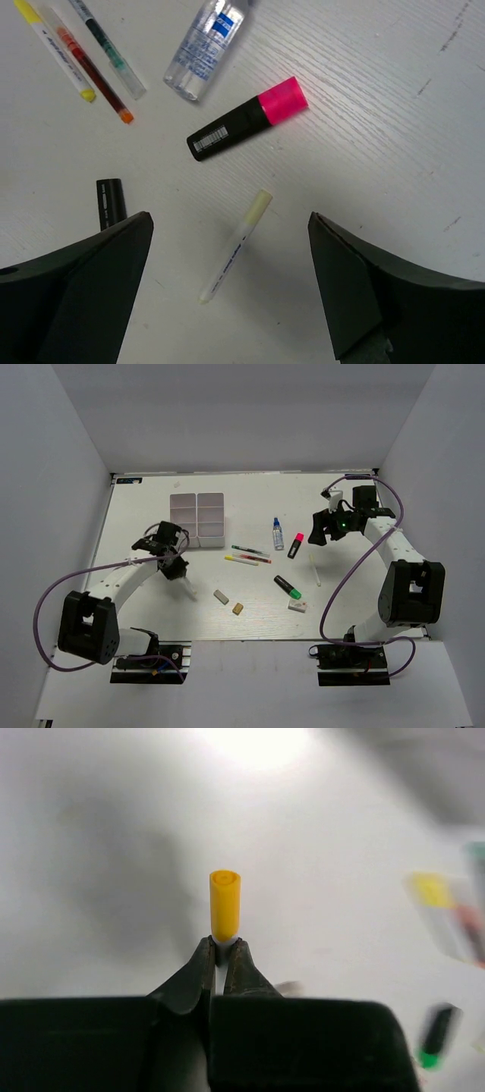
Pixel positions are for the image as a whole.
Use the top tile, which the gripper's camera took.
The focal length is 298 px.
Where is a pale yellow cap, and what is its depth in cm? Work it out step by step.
Position in the image: (260, 203)
Edges: (248, 223), (267, 192)
Span in pixels = √((267 - 248)² + (223 - 192)²) = 36 px
True span ≈ 3.3 cm
Depth = focal length × true span / span in pixels = 298 × 3.3 / 36 = 27.3 cm
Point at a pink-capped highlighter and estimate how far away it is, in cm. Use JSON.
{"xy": [245, 119], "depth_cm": 23.9}
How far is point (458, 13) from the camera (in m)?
0.21
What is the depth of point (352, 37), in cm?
22.4
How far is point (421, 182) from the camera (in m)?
0.23
